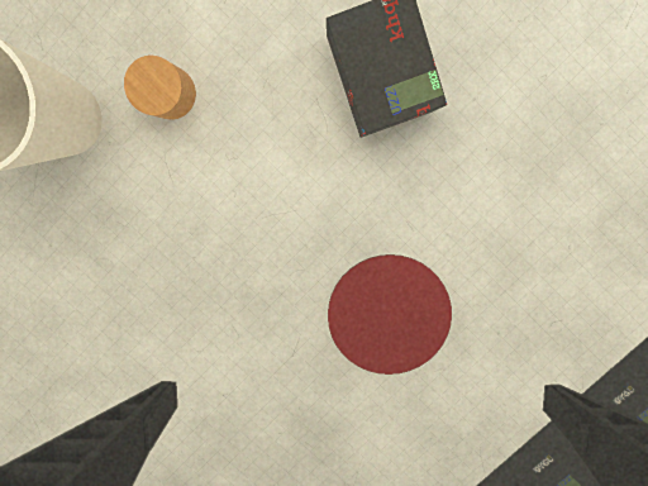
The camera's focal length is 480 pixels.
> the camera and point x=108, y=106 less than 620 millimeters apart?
Yes
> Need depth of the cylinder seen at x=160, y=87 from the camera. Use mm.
316 millimeters
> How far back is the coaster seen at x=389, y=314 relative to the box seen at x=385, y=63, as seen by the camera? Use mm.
73 millimeters
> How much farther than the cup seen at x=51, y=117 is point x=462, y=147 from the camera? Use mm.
78 millimeters
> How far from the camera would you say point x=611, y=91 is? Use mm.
345 millimeters
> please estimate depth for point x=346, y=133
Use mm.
353 millimeters
